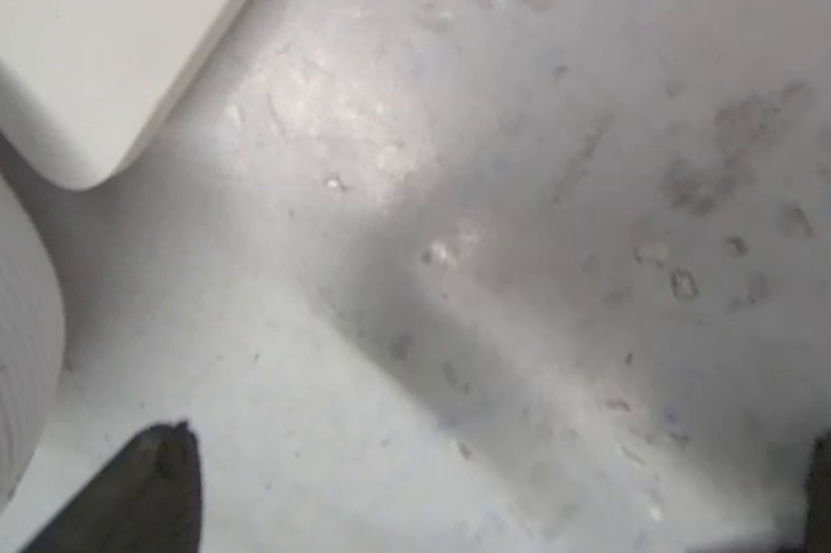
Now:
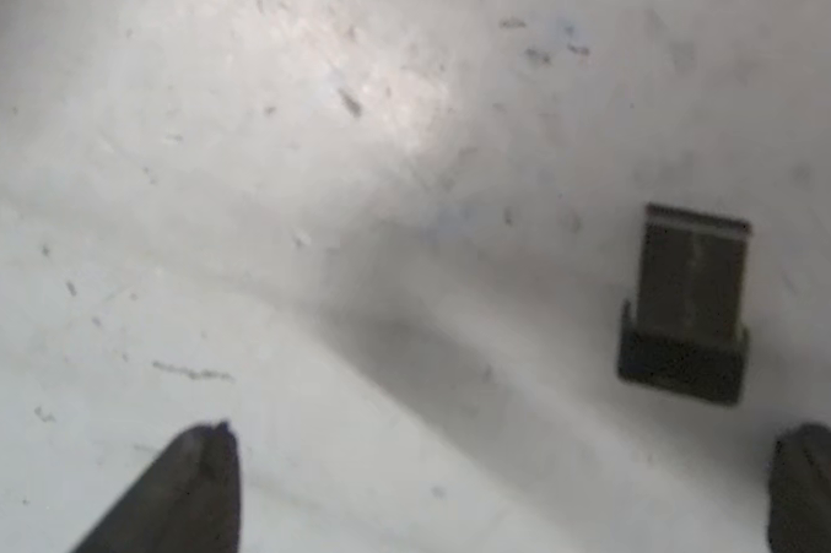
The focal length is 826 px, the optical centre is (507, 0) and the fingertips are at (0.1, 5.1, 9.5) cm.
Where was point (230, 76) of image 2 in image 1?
[348, 408]
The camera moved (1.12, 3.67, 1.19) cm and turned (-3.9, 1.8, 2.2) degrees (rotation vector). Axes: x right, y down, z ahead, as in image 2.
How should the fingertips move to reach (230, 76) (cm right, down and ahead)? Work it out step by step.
Same point in image 1: (348, 408)
Lens distortion: small, but non-square pixels can throw off triangulation
Estimated depth: about 10.5 cm
Right of the camera = (x - centre x) * depth / focal length = (230 - 507) * 10.5 / 826 = -3.5 cm
Down from the camera = (y - centre y) * depth / focal length = (76 - 0) * 10.5 / 826 = 1.0 cm
From the fingertips = (right, down, depth) - fingertips = (-3.5, 1.0, 10.5) - (0.1, 5.1, 9.5) = (-3.6, -4.1, 1.0) cm
Between the fingers? no
